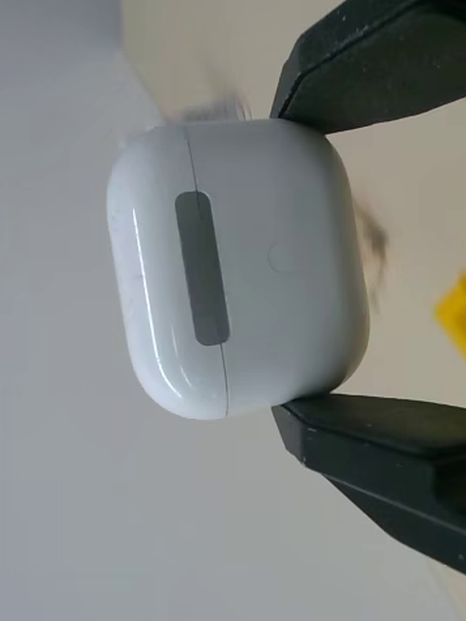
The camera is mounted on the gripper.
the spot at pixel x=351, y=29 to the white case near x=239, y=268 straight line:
3.7 cm
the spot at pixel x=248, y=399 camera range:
8.5 cm
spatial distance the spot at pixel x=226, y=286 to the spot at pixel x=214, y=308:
0.4 cm
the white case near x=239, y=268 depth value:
8.3 cm
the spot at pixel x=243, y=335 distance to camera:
8.3 cm
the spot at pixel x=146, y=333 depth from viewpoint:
8.4 cm
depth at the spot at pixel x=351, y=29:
6.6 cm
